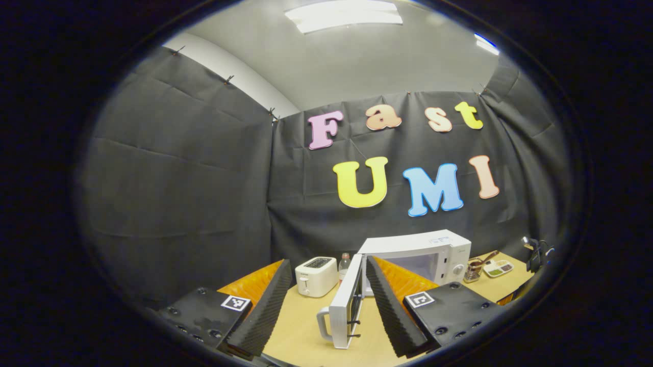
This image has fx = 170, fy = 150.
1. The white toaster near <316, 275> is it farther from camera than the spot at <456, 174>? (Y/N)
N
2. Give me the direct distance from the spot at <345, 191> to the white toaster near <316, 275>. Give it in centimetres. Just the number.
58.0
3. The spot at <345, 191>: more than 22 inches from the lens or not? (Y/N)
Y
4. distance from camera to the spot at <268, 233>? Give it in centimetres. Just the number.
103.7
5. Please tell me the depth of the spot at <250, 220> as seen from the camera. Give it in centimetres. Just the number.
93.2
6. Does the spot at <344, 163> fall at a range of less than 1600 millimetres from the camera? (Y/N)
Y
